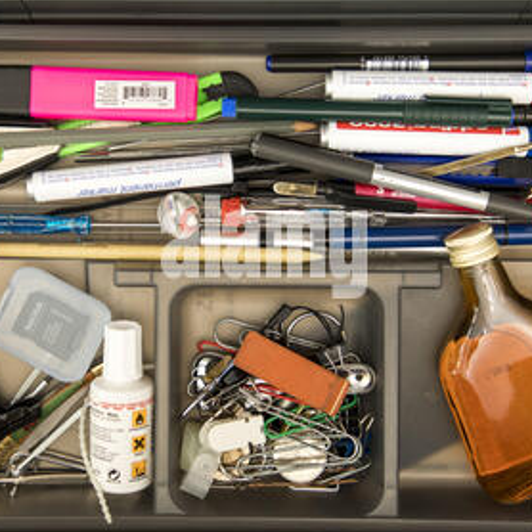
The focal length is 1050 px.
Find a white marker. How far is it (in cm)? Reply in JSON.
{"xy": [133, 177], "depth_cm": 47.9}
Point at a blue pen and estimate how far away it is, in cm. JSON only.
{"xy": [500, 234], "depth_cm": 48.3}
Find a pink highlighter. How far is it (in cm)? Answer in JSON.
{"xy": [75, 92], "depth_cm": 47.4}
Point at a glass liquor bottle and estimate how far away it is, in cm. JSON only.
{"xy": [519, 381], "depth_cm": 47.5}
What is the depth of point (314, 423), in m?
0.487
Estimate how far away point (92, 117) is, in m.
0.475
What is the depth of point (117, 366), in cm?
47.3
